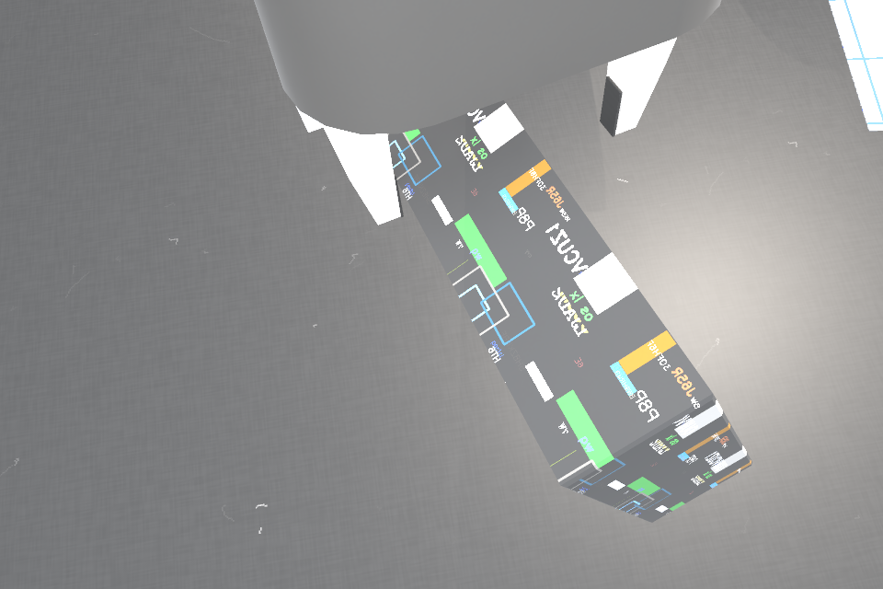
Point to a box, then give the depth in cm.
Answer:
[564,319], 16.4 cm

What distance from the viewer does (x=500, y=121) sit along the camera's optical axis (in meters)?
0.192

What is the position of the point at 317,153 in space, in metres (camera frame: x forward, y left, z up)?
(0.445, 0.076, 0.087)

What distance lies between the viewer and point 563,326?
164mm

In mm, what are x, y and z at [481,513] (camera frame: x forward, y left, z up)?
(365, -20, -110)

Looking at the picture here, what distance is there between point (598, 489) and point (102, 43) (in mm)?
458

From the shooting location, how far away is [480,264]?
0.180 m

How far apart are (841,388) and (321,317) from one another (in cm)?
28.4

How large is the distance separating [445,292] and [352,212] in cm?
7.5

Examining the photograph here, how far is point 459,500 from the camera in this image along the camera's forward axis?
368mm

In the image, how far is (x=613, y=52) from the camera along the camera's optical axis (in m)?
0.162

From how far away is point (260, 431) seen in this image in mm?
381

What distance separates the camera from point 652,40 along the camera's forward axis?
164mm

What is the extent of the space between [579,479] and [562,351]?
28 mm

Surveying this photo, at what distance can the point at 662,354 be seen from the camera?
15.2 cm

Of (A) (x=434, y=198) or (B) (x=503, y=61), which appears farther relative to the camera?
(A) (x=434, y=198)

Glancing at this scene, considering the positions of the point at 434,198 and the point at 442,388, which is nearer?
the point at 434,198

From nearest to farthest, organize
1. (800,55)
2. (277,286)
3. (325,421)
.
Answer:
(325,421), (277,286), (800,55)
